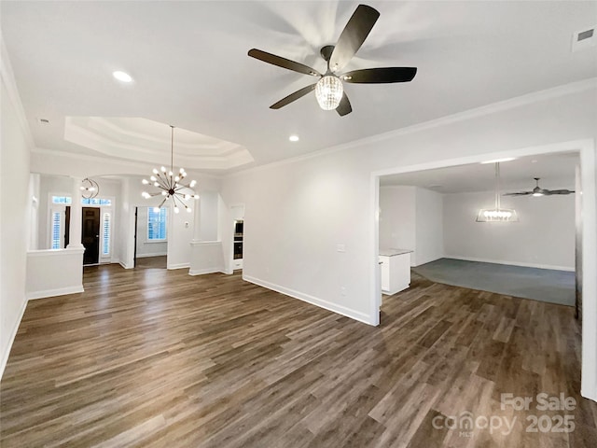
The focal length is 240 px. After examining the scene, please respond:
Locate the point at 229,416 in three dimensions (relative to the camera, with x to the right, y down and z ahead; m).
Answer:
(-0.58, 1.62, 2.04)

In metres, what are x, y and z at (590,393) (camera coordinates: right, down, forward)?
(2.73, 1.59, 2.28)

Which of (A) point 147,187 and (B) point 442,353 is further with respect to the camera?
(A) point 147,187

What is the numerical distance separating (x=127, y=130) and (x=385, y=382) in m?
6.31

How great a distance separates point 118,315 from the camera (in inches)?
164

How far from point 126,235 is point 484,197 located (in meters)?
13.6

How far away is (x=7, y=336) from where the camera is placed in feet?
9.81

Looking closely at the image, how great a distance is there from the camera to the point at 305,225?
5.10 metres

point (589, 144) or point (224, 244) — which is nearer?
point (589, 144)

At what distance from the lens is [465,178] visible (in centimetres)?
715

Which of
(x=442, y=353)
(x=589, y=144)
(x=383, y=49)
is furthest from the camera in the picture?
(x=442, y=353)

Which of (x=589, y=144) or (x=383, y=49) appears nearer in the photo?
(x=383, y=49)

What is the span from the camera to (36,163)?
477 cm

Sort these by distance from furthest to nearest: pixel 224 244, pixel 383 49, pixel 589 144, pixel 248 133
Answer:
pixel 224 244 > pixel 248 133 > pixel 589 144 > pixel 383 49

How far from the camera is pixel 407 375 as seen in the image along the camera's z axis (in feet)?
8.59

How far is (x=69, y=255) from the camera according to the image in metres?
5.28

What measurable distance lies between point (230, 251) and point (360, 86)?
6.34 m

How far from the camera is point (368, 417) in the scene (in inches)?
80.7

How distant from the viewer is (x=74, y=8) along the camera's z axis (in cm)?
161

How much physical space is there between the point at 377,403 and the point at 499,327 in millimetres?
2980

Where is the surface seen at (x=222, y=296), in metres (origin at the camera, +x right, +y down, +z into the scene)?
(-1.67, 1.59, 5.34)

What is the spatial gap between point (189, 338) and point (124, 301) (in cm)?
250

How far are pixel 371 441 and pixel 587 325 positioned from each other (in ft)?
7.67
